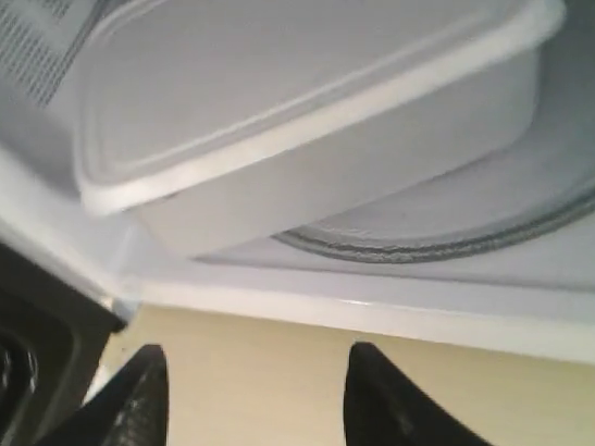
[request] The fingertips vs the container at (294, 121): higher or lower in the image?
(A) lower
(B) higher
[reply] A
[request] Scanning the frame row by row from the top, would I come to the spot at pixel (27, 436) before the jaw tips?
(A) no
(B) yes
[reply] A
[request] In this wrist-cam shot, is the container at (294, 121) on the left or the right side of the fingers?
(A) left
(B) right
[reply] B
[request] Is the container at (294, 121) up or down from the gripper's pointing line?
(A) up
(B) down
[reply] A
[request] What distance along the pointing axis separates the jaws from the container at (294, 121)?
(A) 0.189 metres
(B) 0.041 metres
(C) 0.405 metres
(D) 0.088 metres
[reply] D
